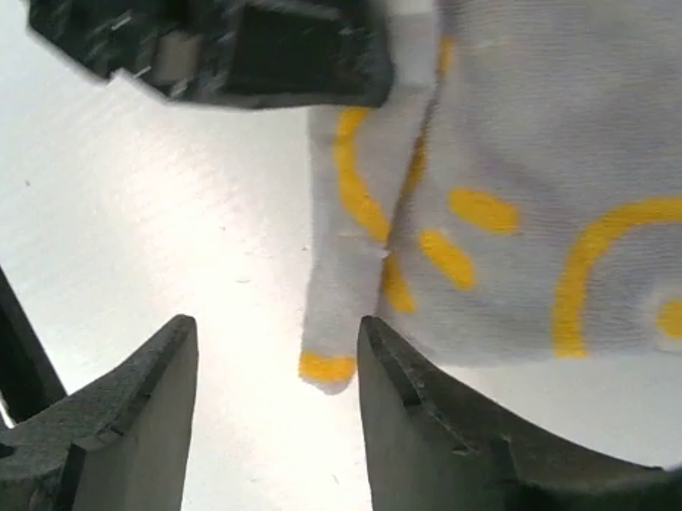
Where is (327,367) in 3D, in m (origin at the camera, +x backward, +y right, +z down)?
(-0.220, -0.005, 0.039)

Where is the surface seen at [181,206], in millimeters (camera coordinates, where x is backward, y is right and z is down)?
(-231, -59, -18)

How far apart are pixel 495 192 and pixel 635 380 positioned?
74mm

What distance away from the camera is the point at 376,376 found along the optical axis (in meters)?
0.122

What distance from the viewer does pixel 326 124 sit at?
20.2cm

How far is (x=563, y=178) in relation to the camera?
0.643 feet

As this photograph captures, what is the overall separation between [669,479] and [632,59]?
177 millimetres

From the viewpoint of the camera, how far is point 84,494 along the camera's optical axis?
62 millimetres

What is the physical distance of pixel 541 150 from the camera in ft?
0.640

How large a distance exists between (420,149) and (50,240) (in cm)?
15.0

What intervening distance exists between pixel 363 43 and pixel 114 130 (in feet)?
0.364

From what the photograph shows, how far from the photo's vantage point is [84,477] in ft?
0.204

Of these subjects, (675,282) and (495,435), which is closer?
(495,435)

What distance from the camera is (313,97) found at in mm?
160

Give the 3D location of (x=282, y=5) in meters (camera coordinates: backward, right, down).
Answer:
(-0.140, -0.013, -0.055)

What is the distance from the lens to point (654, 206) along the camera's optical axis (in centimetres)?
19.4

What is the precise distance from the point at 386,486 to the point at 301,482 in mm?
137

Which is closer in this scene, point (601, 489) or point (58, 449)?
point (601, 489)

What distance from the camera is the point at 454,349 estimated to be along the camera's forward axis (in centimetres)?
21.1

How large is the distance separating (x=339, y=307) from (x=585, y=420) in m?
0.087

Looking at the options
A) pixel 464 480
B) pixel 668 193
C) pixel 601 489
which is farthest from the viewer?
pixel 668 193

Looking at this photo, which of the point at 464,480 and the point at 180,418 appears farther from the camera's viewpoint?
the point at 180,418

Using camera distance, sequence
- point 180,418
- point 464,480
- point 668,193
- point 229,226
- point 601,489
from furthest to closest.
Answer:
point 229,226 > point 668,193 > point 180,418 > point 464,480 > point 601,489
